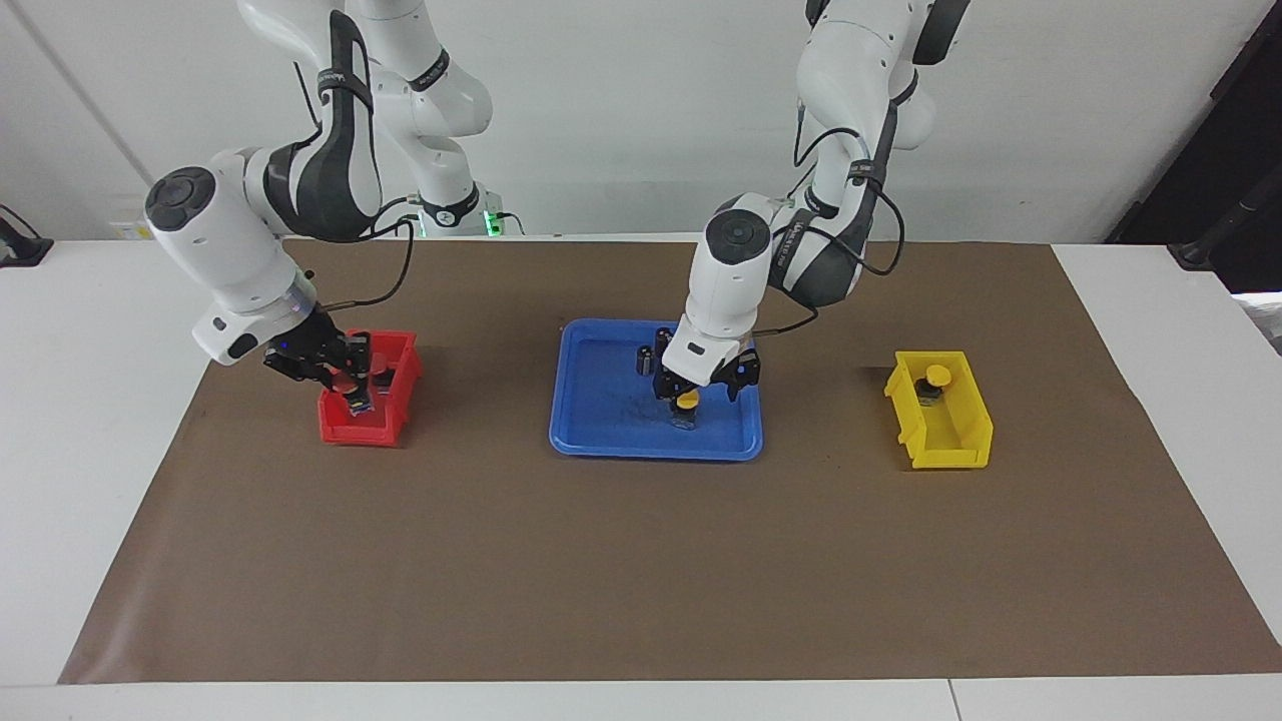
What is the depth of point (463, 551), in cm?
87.6
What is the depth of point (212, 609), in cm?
82.3
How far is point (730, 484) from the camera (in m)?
0.944
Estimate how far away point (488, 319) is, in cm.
112.1
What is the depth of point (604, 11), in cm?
148.3
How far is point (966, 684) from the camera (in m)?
0.786
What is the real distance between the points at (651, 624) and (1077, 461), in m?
0.723
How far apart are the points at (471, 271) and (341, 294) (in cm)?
24.0
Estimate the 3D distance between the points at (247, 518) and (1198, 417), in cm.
152.8
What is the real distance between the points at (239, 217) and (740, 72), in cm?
136.0
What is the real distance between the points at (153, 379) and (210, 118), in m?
0.998
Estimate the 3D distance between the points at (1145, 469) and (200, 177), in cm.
132.2
